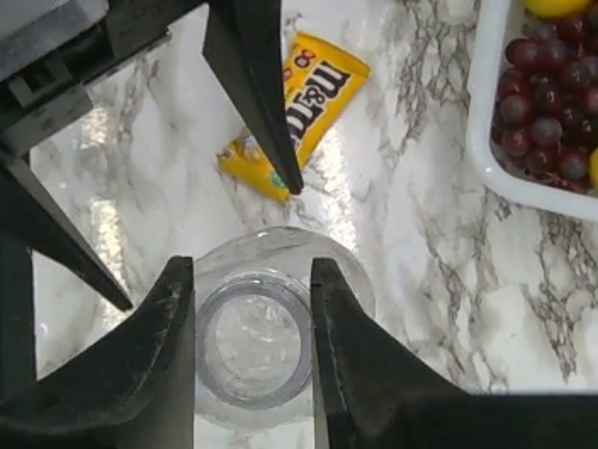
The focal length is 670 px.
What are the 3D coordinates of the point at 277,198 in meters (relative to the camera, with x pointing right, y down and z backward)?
(-0.016, -0.020, -0.491)

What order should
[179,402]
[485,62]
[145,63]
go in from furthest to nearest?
[145,63] > [485,62] > [179,402]

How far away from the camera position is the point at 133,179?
504 mm

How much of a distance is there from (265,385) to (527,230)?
15.61 inches

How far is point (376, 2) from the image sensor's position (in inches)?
20.83

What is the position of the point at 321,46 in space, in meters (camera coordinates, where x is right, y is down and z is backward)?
(0.018, -0.137, -0.510)

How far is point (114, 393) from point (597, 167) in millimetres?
422

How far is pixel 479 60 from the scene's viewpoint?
0.411 meters

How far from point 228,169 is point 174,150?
1.90 inches

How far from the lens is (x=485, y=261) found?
0.496m

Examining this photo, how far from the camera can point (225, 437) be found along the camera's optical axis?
0.475m

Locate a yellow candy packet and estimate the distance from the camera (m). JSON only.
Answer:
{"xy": [301, 106], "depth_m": 0.490}

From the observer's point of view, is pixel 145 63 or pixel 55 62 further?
pixel 145 63

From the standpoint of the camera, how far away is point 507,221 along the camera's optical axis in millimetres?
501

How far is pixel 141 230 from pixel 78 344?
0.093 m

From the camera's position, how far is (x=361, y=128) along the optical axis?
512 millimetres

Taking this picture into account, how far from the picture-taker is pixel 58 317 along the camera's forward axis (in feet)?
1.598

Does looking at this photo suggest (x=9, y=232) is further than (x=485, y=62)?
No
